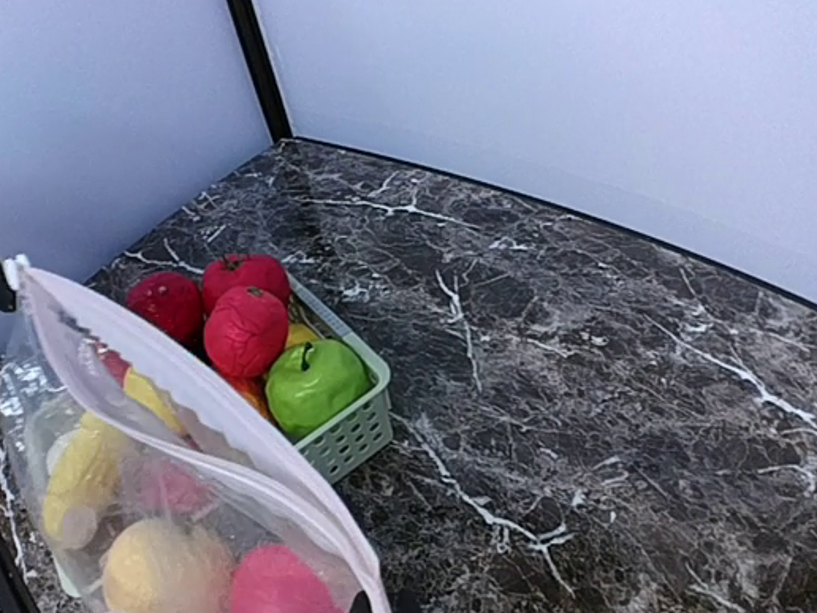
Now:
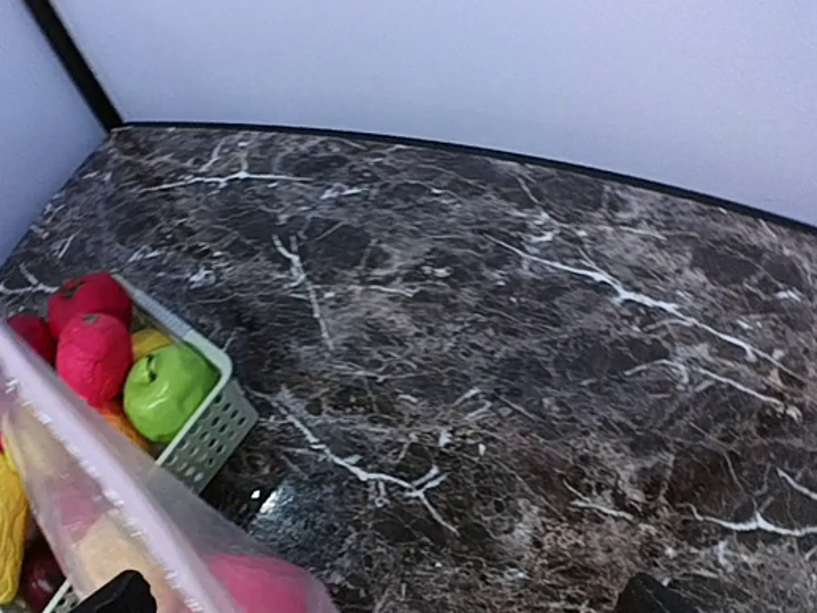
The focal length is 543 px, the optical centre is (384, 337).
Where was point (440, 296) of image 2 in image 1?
[594, 363]
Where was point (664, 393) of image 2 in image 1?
[791, 497]
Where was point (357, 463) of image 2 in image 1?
[485, 505]
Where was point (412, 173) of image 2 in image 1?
[580, 243]
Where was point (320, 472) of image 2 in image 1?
[445, 506]
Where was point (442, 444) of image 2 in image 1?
[575, 504]
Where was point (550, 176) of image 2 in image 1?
[709, 273]
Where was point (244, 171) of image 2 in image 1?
[413, 206]
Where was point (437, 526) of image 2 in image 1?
[555, 584]
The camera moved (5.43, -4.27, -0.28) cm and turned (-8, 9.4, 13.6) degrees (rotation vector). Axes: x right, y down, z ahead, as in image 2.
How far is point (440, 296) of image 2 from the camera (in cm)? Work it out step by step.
Same point in image 1: (594, 363)
Lens distortion: too large to triangulate
Estimated depth ≈ 49.2 cm
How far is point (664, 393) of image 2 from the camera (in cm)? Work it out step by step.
Same point in image 1: (791, 497)
Lens distortion: too large to triangulate
Estimated depth ≈ 40.2 cm
